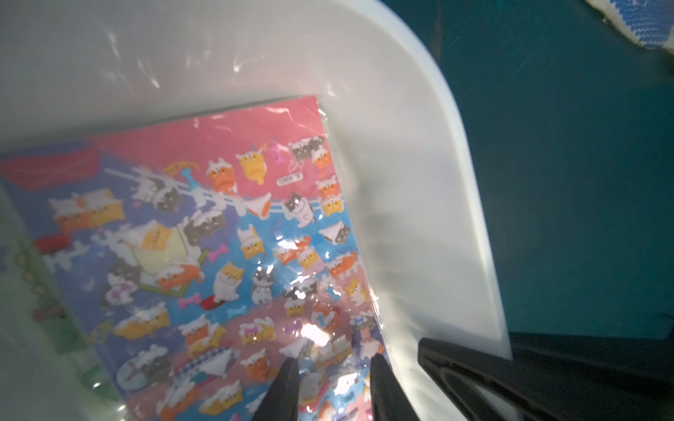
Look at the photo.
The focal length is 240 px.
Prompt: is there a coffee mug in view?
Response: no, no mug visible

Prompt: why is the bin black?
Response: it isn't, the bin is white

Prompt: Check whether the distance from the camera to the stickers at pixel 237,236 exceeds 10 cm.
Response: no

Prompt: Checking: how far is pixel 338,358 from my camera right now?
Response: 11.0 cm

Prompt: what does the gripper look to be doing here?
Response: reaching into a bin, maybe for a packet

